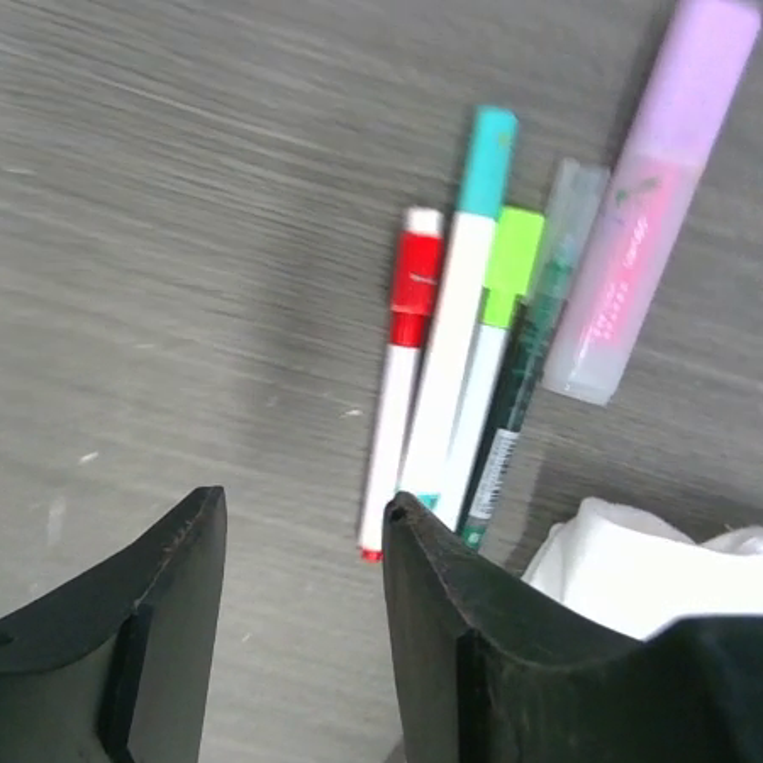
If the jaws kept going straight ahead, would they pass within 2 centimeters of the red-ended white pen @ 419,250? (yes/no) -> no
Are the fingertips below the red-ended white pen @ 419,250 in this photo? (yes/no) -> yes
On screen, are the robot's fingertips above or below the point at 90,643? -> above
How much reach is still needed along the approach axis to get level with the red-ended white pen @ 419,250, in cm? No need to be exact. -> approx. 9 centimeters
